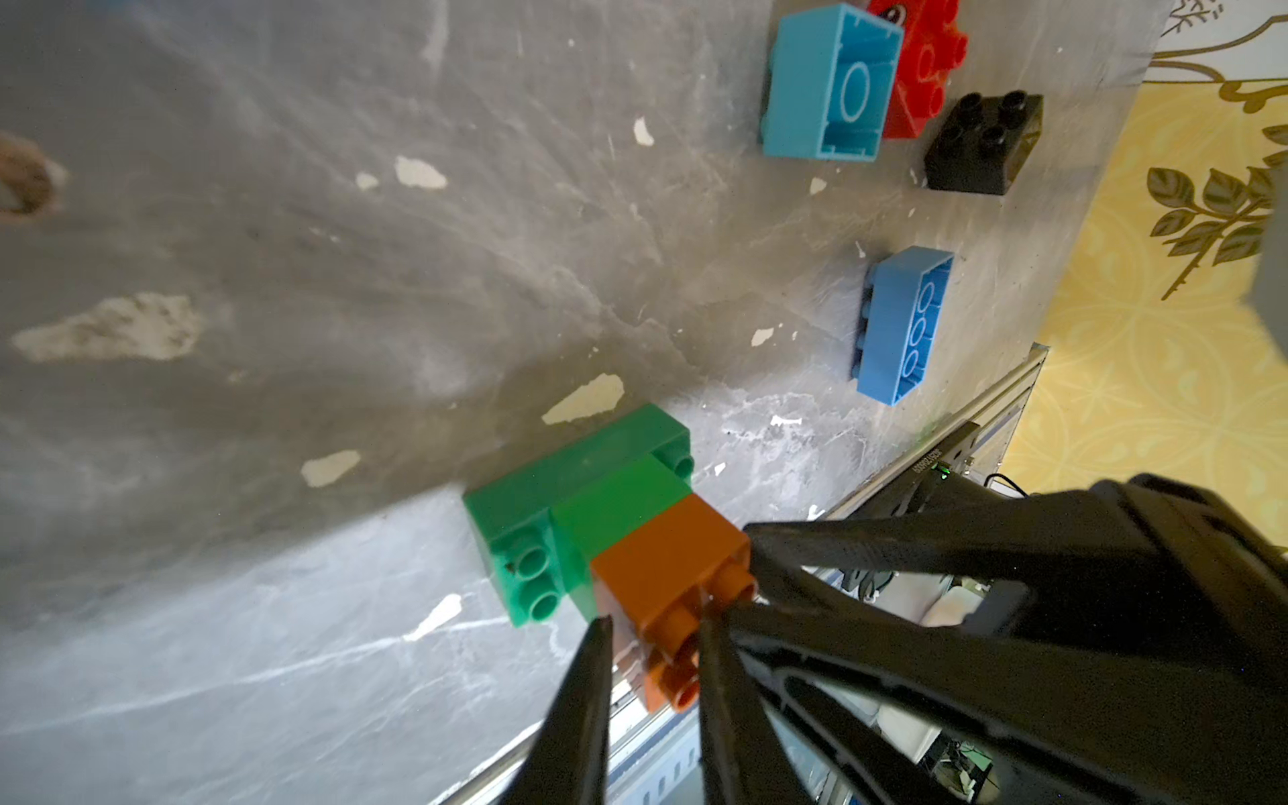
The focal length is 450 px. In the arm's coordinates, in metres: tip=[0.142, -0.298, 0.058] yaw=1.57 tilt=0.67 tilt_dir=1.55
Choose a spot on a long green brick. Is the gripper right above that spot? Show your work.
Long green brick: at (529, 502)
Spot straight below the gripper: (647, 645)
Offset right in the image ≈ -0.007 m
Offset up in the image ≈ 0.013 m
Image right, in the arm's axes = (cos(yaw), sin(yaw)) = (cos(1.57), sin(1.57)) = (0.001, 1.000)
Image up, in the arm's axes = (-sin(yaw), cos(yaw)) = (-1.000, 0.001)
Move = offset right * image right + offset up * image up = -0.007 * (0.001, 1.000) + 0.013 * (-1.000, 0.001) = (-0.013, -0.007) m
Target = tip + move = (0.142, -0.298) + (-0.013, -0.007) = (0.129, -0.305) m
Length of the move = sqrt((-0.013)^2 + (-0.007)^2) = 0.015 m
Lined up (within 0.02 m)? 0.015 < 0.02, so yes
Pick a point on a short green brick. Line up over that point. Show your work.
Short green brick: at (614, 516)
Spot straight below the gripper: (647, 645)
Offset right in the image ≈ 0.007 m (as if seen from straight overhead; perspective puts the point's pixel left of the landing spot)
Offset up in the image ≈ 0.014 m
Image right, in the arm's axes = (cos(yaw), sin(yaw)) = (cos(1.57), sin(1.57)) = (0.001, 1.000)
Image up, in the arm's axes = (-sin(yaw), cos(yaw)) = (-1.000, 0.001)
Move = offset right * image right + offset up * image up = 0.007 * (0.001, 1.000) + 0.014 * (-1.000, 0.001) = (-0.014, 0.007) m
Target = tip + move = (0.142, -0.298) + (-0.014, 0.007) = (0.128, -0.291) m
Length of the move = sqrt((-0.014)^2 + 0.007^2) = 0.016 m
Lined up before the move (within 0.02 m)? 0.016 < 0.02, so yes
